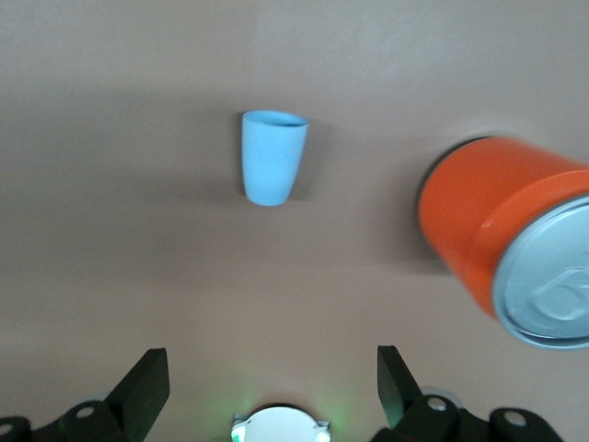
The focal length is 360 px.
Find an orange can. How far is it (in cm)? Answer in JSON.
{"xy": [503, 207], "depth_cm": 32.8}
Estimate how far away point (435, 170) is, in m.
0.467
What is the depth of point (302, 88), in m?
0.443
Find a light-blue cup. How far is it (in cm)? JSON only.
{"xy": [274, 133], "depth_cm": 40.1}
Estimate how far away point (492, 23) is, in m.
0.411
